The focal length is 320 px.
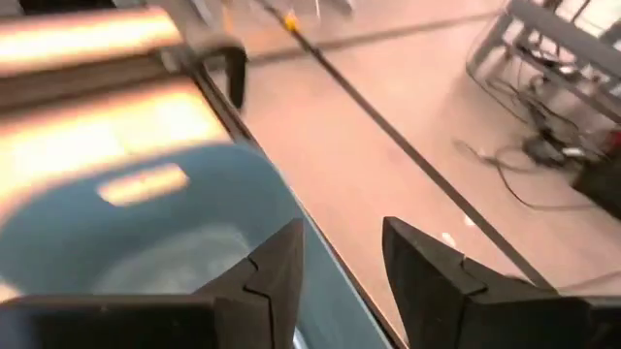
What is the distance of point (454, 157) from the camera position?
1.594m

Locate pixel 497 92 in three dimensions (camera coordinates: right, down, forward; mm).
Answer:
(1221, -550, 2042)

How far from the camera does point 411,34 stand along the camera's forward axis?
228.2cm

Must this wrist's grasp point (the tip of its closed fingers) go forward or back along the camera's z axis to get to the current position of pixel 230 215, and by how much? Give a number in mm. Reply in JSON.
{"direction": "forward", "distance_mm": 192}

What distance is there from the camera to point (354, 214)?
1264mm

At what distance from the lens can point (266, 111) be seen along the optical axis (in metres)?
1.500

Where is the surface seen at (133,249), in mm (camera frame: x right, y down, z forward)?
(-160, 66, 279)

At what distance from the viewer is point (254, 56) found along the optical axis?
5.696ft

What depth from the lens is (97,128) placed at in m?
0.377

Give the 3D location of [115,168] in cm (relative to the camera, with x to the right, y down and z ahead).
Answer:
(-14.9, -0.6, 23.7)

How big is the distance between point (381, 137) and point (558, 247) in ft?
3.027

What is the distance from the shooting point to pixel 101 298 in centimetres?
3.5

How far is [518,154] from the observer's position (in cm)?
171.2

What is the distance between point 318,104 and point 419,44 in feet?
3.641

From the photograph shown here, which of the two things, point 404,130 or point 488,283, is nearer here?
point 488,283

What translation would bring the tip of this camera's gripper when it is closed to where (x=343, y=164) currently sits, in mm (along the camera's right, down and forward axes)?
(134, -72, 1298)

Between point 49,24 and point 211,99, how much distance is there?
0.927ft

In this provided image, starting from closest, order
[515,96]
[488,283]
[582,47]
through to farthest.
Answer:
[488,283], [582,47], [515,96]

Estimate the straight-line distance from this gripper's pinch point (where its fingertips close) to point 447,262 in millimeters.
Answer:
44

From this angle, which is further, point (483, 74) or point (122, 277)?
point (483, 74)

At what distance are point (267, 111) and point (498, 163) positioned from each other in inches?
48.20

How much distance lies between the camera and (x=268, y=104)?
5.036 ft

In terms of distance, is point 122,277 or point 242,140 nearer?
point 122,277

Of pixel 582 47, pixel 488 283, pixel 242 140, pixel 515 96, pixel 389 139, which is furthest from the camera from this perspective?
pixel 515 96

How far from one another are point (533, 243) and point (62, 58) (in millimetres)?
1675

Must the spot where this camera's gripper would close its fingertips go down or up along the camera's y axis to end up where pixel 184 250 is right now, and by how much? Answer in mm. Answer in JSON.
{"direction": "down", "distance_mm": 53}

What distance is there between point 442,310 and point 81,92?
0.473 metres
